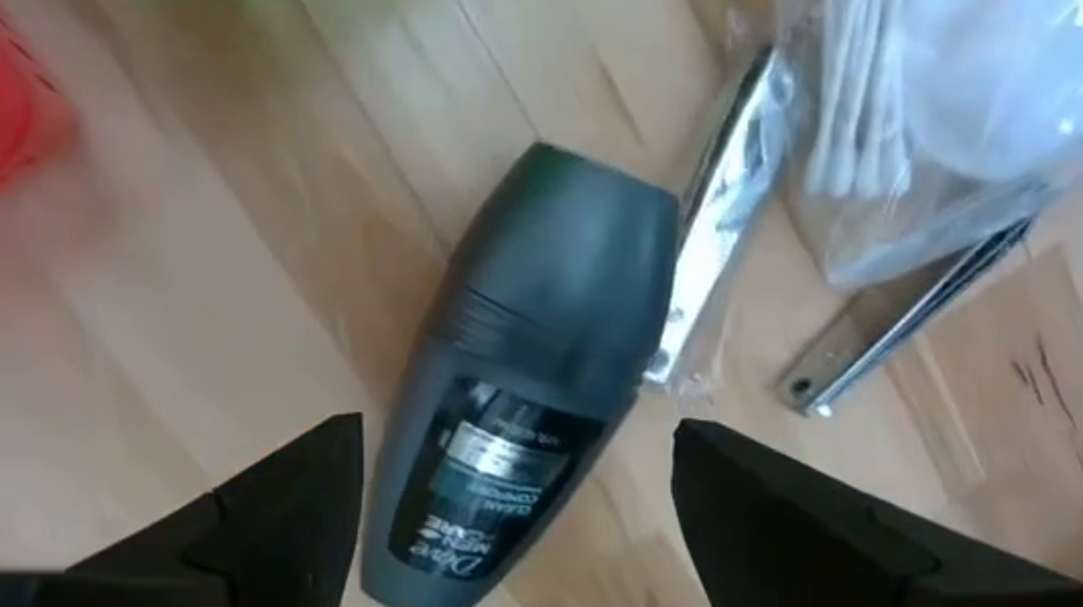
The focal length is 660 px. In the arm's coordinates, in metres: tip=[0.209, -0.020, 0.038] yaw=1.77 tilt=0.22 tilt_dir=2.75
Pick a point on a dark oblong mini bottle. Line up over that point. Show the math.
Dark oblong mini bottle: pixel (515, 435)
Where the gripper would land: (499, 409)
Offset right in the picture ≈ 0.003 m
Offset up in the picture ≈ -0.006 m
Picture right, in the arm's axes = (cos(yaw), sin(yaw)) = (cos(1.77), sin(1.77)) = (-0.198, 0.980)
Picture up, in the arm's axes = (-sin(yaw), cos(yaw)) = (-0.980, -0.198)
Move = offset right × picture right + offset up × picture up = 0.003 × (-0.198, 0.980) + (-0.006) × (-0.980, -0.198) = (0.005, 0.004) m
Goal = tip + move = (0.209, -0.020) + (0.005, 0.004) = (0.214, -0.016) m
Length of the move = √(0.005² + 0.004²) = 0.006 m
Lined up to begin with (within 0.02 m)? 0.006 < 0.02, so yes
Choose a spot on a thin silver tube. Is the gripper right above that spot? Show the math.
Thin silver tube: pixel (714, 199)
Where the gripper would land: (499, 409)
Offset right in the picture ≈ 0.054 m
Offset up in the picture ≈ 0.039 m
Picture right, in the arm's axes = (cos(yaw), sin(yaw)) = (cos(1.77), sin(1.77)) = (-0.198, 0.980)
Picture up, in the arm's axes = (-sin(yaw), cos(yaw)) = (-0.980, -0.198)
Move = offset right × picture right + offset up × picture up = 0.054 × (-0.198, 0.980) + 0.039 × (-0.980, -0.198) = (-0.049, 0.045) m
Goal = tip + move = (0.209, -0.020) + (-0.049, 0.045) = (0.160, 0.025) m
Length of the move = √((-0.049)² + 0.045²) = 0.067 m
Lined up (within 0.02 m)? 0.067 ≥ 0.02, so no
